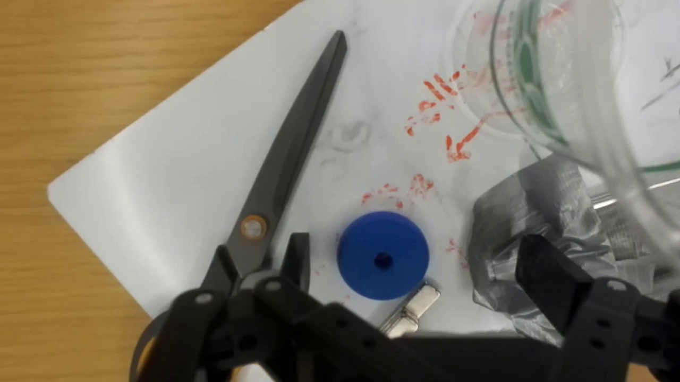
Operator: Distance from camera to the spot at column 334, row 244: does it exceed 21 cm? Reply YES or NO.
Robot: NO
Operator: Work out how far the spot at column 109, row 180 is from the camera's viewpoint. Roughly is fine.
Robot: 16 cm
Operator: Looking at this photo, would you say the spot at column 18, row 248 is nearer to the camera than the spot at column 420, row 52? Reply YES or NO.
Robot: NO
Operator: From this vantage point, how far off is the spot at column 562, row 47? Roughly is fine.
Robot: 15 cm
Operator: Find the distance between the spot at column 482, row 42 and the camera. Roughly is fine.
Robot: 15 cm
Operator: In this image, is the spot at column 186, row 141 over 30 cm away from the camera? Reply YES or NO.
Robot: NO
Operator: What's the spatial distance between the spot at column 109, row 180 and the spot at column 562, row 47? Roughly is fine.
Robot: 19 cm
